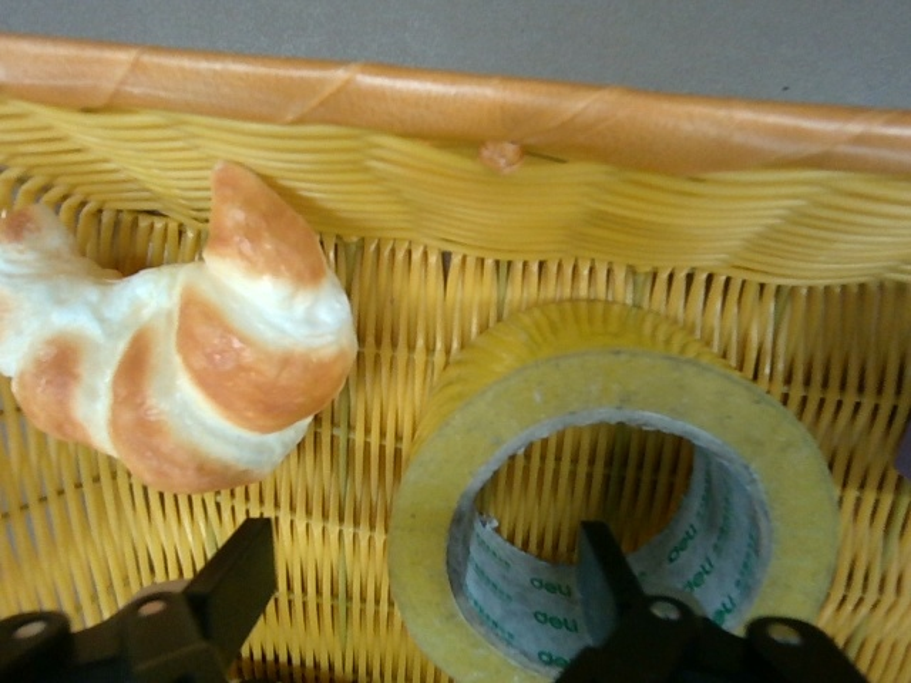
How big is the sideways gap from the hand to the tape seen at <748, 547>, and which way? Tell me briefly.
86 millimetres to the right, approximately.
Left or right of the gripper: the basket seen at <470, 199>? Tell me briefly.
The basket seen at <470, 199>? right.
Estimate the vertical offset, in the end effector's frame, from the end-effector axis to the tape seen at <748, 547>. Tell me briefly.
About 11 millimetres up.
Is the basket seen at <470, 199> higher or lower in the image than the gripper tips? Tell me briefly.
The basket seen at <470, 199> is higher in the image.
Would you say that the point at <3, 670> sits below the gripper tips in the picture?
Yes.
